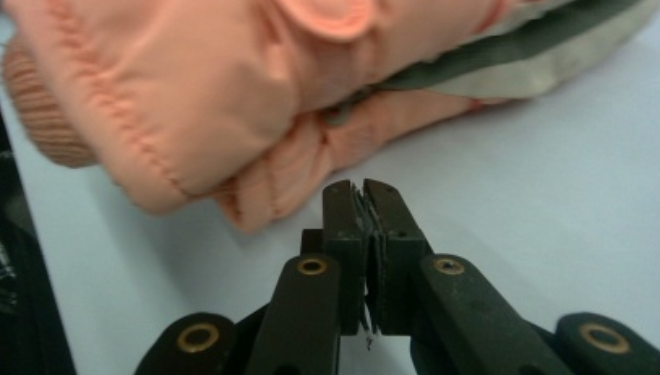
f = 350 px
camera to the spot at pixel (576, 116) distance pls
A) 8 centimetres
B) 15 centimetres
Answer:
B
Please tell me the depth of the spot at pixel (570, 288) as seen from the camera.
A) 12 centimetres
B) 7 centimetres
Answer:
A
What depth would a depth sensor at the camera report for the spot at pixel (388, 296)?
A) 12 centimetres
B) 8 centimetres
Answer:
B
What's the distance from my viewpoint to the spot at pixel (231, 280)?
A) 8 centimetres
B) 14 centimetres
C) 25 centimetres
Answer:
B
Checking: how far is the spot at pixel (433, 202) from my camera right now?
A) 7 centimetres
B) 4 centimetres
C) 2 centimetres
D) 14 centimetres
Answer:
D
quick check: the spot at pixel (124, 197) or the spot at pixel (634, 304) closer to cam?
A) the spot at pixel (634, 304)
B) the spot at pixel (124, 197)
Answer:
A
how far the spot at pixel (576, 116) from the spot at pixel (634, 304)
A) 8 centimetres
B) 21 centimetres
C) 5 centimetres
D) 13 centimetres
Answer:
A
